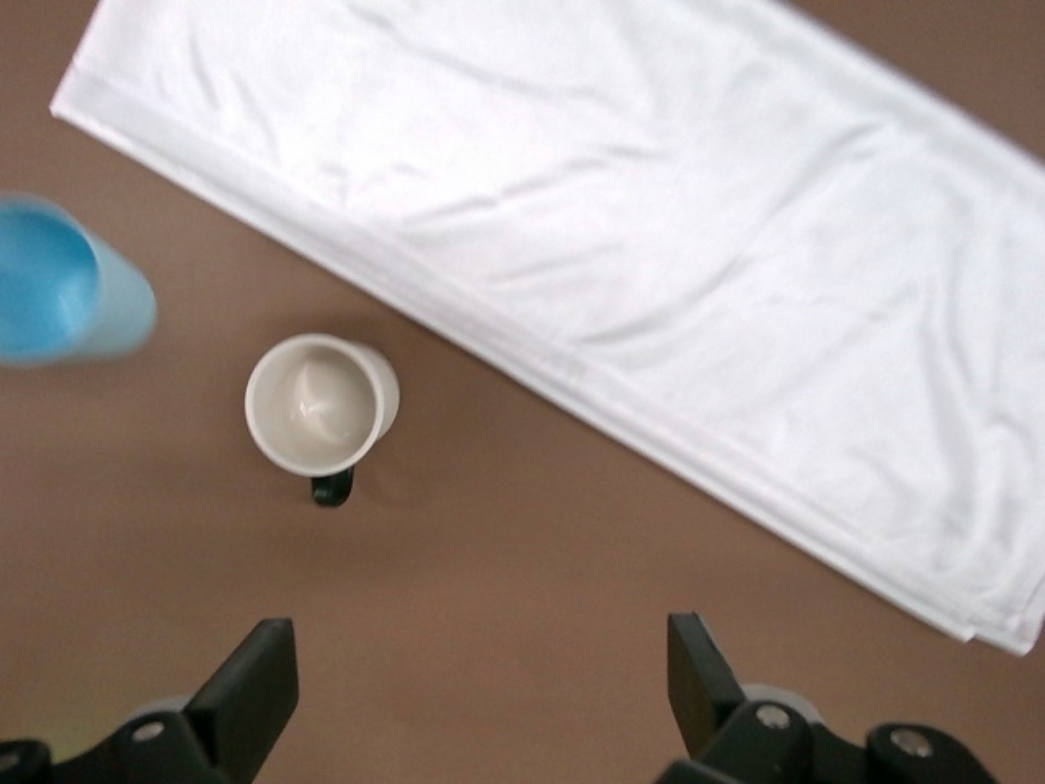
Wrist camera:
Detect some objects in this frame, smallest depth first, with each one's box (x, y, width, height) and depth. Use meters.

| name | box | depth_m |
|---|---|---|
| blue cup | [0, 196, 157, 172] | 0.477 |
| white cloth | [52, 0, 993, 652] | 0.502 |
| white mug | [245, 333, 155, 173] | 0.508 |

